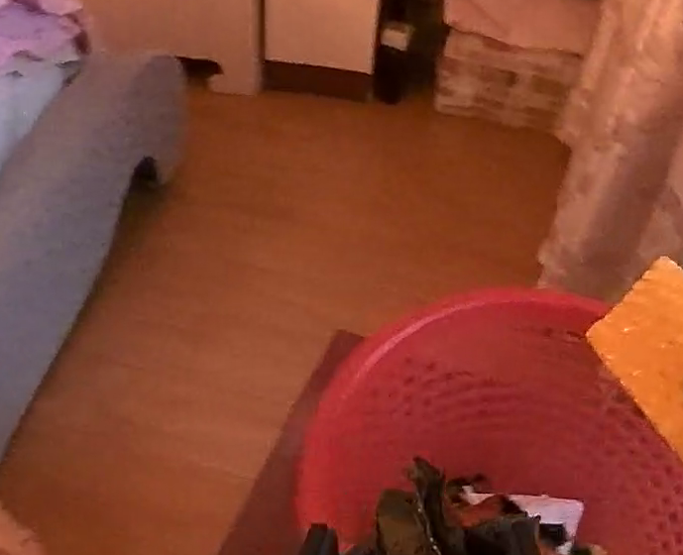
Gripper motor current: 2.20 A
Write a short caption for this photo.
A view down into a room with a wood-look floor, patterned fabric and soft furnishings around the edges.

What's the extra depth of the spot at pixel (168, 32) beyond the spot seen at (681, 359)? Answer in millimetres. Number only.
1320

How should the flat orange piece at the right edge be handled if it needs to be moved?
Grip it gently by its edges, since it is unclear how firm or fragile it is.

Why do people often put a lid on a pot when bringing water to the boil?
A lid keeps heat and steam in, so the water boils sooner.

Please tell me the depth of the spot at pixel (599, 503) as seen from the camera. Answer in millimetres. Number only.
315

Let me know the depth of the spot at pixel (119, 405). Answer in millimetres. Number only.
884

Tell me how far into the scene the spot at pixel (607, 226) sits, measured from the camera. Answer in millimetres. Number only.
782

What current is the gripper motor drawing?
2.20 A

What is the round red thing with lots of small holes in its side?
It is a plastic basket with some dark, crumpled material and a white scrap inside.

